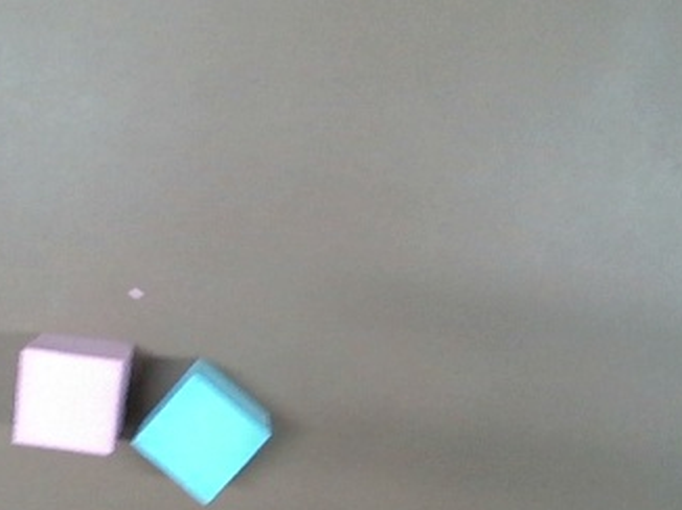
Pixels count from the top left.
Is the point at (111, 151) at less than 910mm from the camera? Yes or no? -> Yes
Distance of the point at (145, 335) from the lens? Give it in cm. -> 53.1cm
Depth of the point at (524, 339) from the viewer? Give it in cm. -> 56.9cm
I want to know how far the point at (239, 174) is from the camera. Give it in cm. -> 53.2cm
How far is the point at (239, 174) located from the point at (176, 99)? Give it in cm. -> 6.2cm
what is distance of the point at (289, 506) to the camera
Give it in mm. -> 555mm
